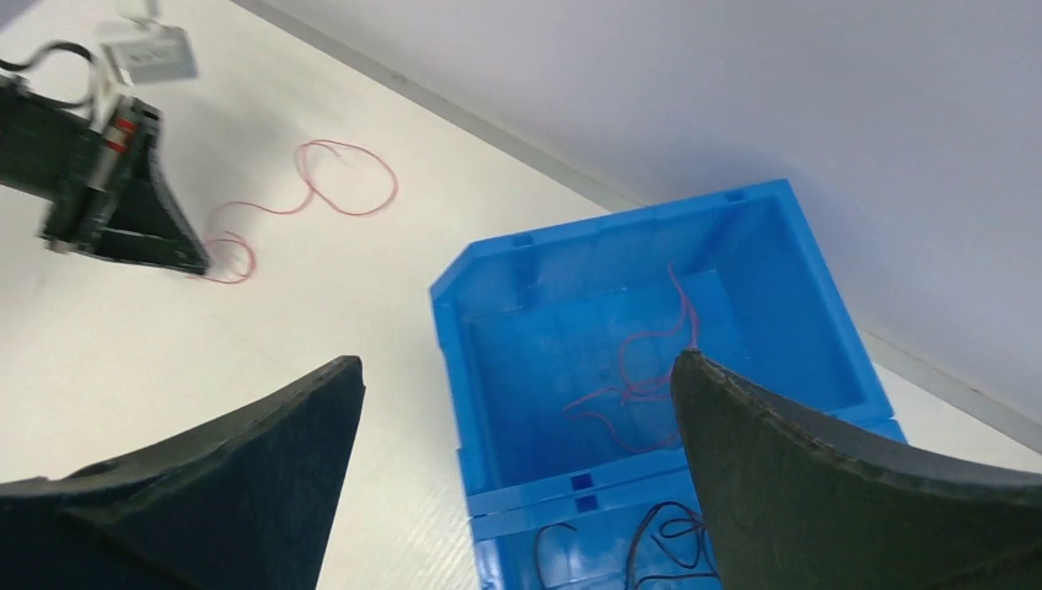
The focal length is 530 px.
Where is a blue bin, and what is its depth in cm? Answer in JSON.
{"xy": [548, 294], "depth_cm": 39.6}
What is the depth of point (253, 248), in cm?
43.9
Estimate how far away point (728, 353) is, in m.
0.40
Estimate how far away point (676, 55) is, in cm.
31.5
